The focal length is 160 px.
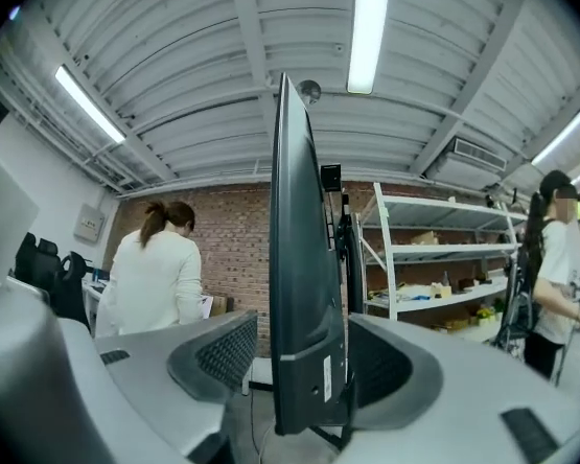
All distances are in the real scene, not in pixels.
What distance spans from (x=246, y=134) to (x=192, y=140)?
781 millimetres

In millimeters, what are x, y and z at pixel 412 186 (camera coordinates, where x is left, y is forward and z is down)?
(-1734, 1858, -671)

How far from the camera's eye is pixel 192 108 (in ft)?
4.512

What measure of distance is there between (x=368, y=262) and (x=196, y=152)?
2721mm

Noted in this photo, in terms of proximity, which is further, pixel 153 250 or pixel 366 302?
pixel 366 302

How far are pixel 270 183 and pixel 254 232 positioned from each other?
2.363ft

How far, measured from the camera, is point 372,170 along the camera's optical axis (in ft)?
6.062

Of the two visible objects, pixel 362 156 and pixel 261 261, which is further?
pixel 362 156

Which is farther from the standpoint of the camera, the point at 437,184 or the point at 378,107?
the point at 437,184

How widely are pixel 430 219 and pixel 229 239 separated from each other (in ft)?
7.751

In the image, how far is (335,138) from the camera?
1764 mm

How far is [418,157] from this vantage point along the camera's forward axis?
171.2 cm

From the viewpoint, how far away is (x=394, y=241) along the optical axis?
1611mm

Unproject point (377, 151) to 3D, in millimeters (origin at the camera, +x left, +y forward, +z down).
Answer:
(-1173, 1834, -1112)

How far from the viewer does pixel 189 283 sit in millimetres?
520

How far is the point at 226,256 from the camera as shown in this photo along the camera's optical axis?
181.6 cm

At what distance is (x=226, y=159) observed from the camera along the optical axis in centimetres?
219.7

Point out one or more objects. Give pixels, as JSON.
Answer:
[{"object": "stand", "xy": [322, 434]}]
